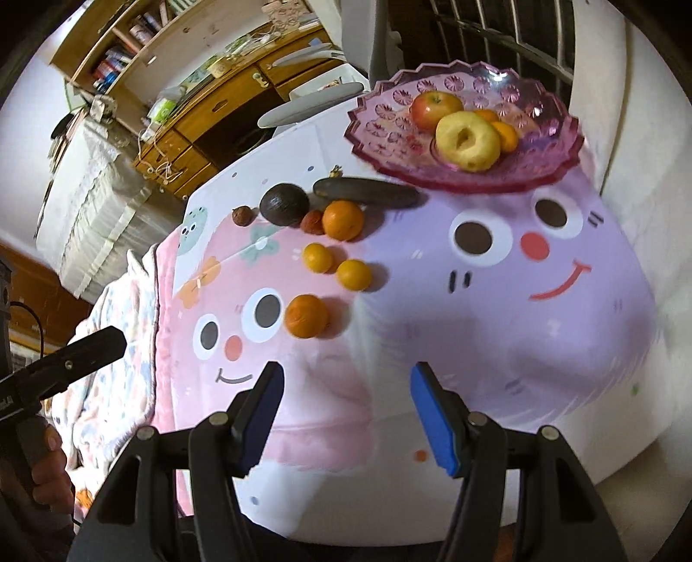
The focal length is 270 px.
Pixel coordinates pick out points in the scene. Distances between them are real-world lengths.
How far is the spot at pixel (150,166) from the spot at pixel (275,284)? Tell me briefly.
It comes to 133.0 centimeters.
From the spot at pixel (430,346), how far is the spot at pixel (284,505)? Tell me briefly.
Looks like 24.2 centimeters.
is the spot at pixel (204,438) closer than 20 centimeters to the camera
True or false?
true
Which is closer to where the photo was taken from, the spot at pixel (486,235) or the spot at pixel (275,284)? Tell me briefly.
The spot at pixel (486,235) is nearer the lens.
